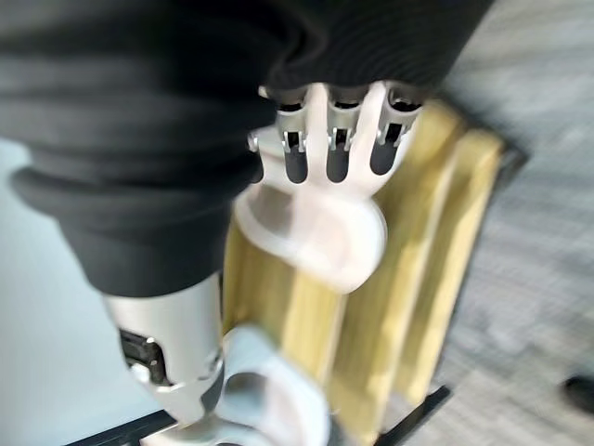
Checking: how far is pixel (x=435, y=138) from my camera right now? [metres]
Pixel (x=435, y=138) sits about 0.385m away.
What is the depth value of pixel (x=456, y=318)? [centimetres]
Its depth is about 62.6cm.
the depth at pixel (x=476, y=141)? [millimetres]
It's about 490mm away.
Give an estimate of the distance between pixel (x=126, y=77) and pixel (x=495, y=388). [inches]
30.1in or so.
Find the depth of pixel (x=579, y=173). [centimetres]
Around 47.7cm.
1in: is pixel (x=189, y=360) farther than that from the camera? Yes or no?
Yes.
